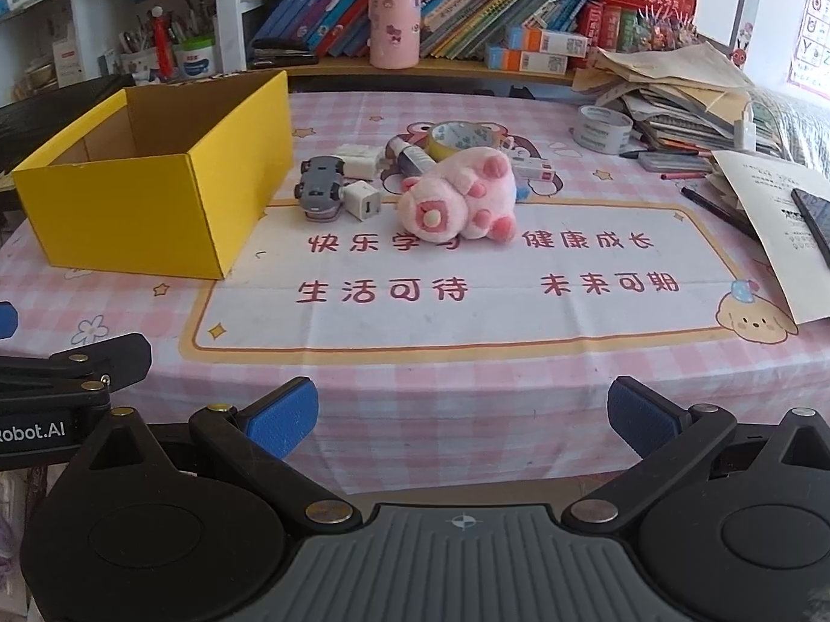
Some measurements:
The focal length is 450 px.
> Drawing a vertical line through the grey tape roll, how many of the pink plush pig and the grey tape roll lie strictly to its right in the picture: none or one?
none
> Would the white charger plug need a longer hook than the pink canister to pull it in to the camera?
no
> If the image were displayed upside down on a monitor, which of the grey tape roll or the pink canister would a viewer see further up the screen?
the grey tape roll
> With only the camera's flash lighting them and equally reflective surfaces, which should I tell someone will look dimmer, the grey toy car or the pink canister?
the pink canister
> A rangefinder aimed at the grey toy car accidentally measured the grey tape roll instead. Is the resulting reading for the grey toy car too low or too high?
too high
> Making a two-panel strip of the pink plush pig and the grey tape roll arranged as they are in the photo, which panel goes on the right, the pink plush pig or the grey tape roll?
the grey tape roll
